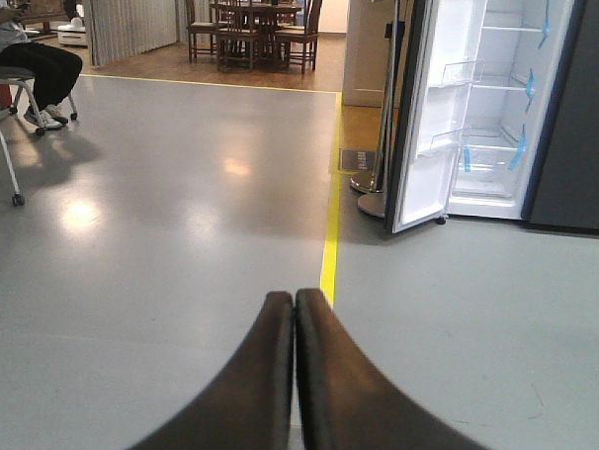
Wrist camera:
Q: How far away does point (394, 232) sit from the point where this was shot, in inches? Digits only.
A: 81
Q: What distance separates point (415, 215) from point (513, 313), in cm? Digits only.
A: 59
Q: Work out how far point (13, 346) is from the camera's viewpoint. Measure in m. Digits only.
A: 1.43
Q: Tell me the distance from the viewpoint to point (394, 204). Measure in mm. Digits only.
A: 2012
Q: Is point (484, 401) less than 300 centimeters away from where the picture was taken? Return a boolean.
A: true
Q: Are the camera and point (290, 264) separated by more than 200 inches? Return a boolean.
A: false
